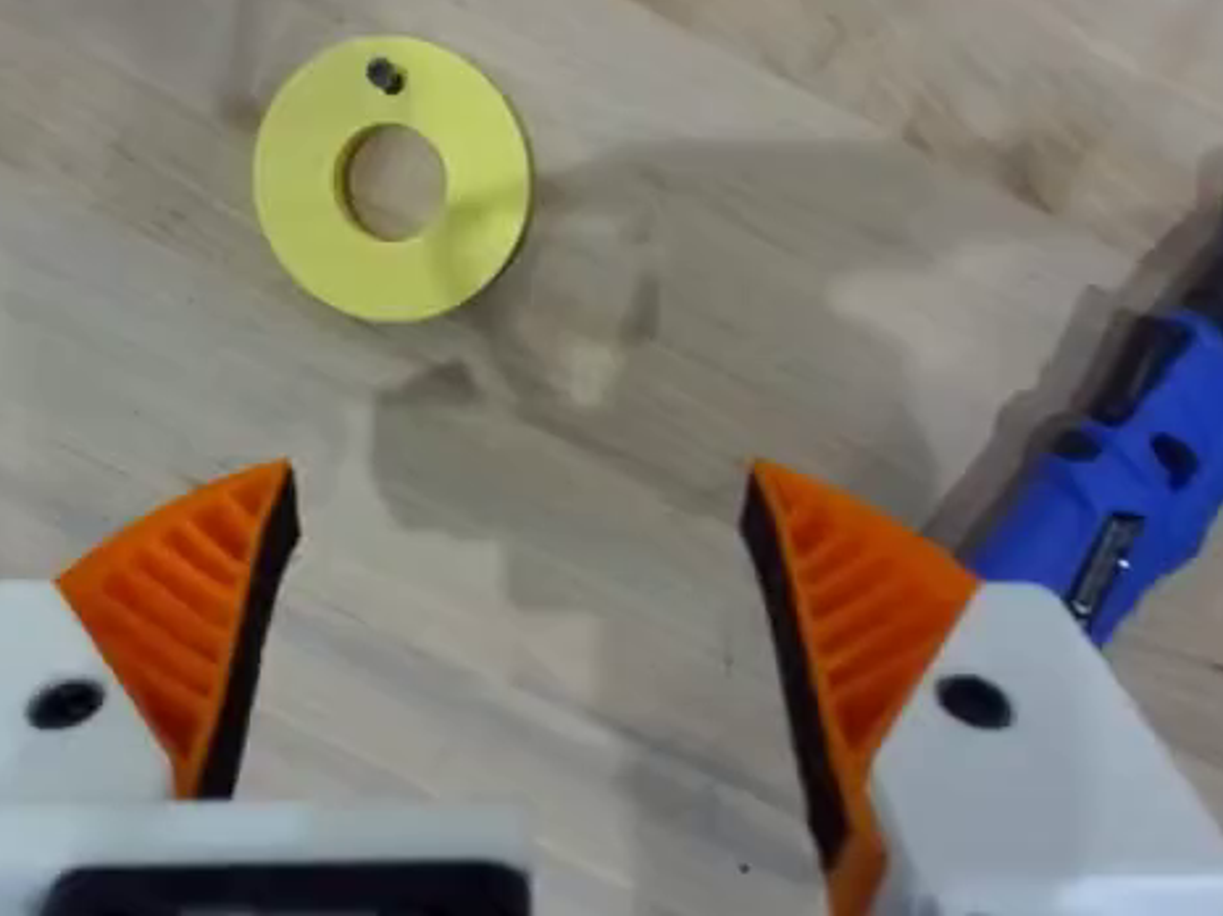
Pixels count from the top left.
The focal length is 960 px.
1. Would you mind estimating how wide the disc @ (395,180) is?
It's about 8.8 centimetres across.
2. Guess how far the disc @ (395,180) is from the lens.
Its depth is about 32.0 centimetres.
